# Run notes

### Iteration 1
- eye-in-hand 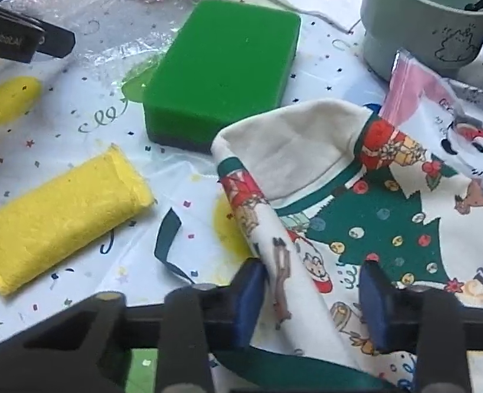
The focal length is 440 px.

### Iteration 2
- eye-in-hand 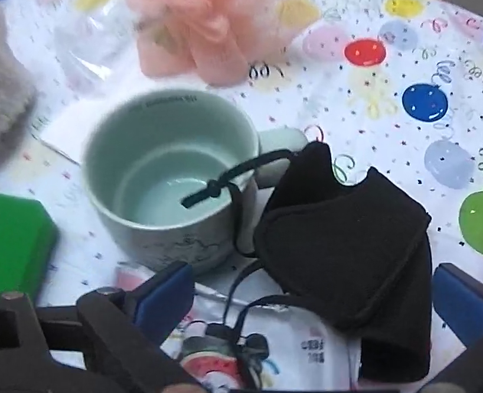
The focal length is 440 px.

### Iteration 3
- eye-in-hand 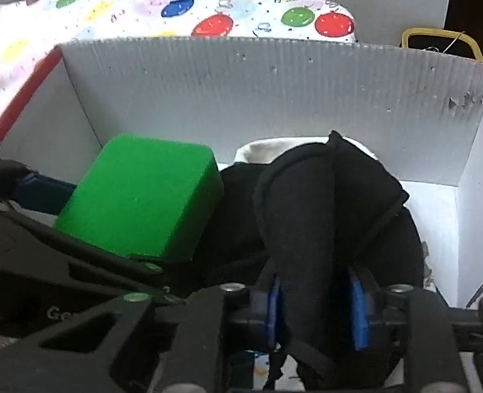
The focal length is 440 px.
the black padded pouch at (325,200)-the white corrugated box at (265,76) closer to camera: The black padded pouch
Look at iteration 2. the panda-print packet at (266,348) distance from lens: 0.193 meters
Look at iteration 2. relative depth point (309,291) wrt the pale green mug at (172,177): -0.080 meters
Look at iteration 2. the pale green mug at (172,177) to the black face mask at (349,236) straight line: 0.112 meters
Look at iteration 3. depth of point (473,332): 0.088 meters
